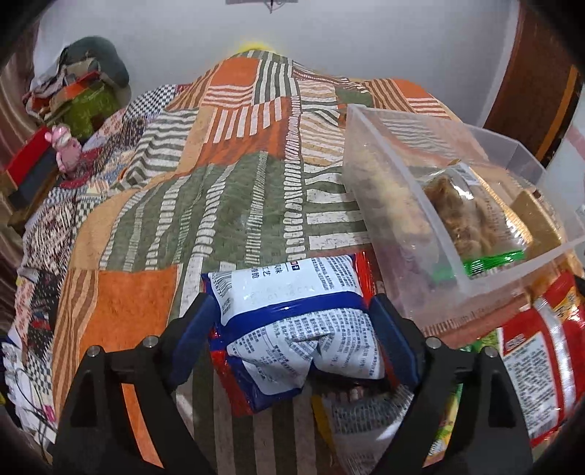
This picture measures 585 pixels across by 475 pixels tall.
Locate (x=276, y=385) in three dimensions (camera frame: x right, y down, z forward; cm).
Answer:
(-0.7, 6.7, 8.5)

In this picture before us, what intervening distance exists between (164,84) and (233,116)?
120.0 cm

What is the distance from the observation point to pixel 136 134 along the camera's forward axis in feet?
1.960

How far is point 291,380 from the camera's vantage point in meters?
0.087

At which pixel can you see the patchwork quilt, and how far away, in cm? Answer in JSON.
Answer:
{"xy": [234, 205], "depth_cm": 17.3}

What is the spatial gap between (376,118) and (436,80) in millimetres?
1844

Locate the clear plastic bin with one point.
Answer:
(442, 234)

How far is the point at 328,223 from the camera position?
0.587ft

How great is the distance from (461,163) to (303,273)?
15.8cm

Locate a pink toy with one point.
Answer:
[66, 150]

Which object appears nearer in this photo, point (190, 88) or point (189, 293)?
point (189, 293)

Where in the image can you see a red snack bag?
(541, 347)

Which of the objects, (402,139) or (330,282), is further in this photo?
(402,139)

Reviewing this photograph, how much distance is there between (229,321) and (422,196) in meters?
0.103

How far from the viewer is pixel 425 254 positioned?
8.4 centimetres

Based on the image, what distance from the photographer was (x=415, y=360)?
0.061 meters

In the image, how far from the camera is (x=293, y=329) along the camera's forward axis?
3.49 inches

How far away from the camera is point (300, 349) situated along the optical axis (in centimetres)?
8.6

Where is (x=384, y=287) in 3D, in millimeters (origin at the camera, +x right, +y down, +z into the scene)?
(61, 34, 139)

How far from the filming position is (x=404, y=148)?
0.173m

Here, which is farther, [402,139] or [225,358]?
[402,139]
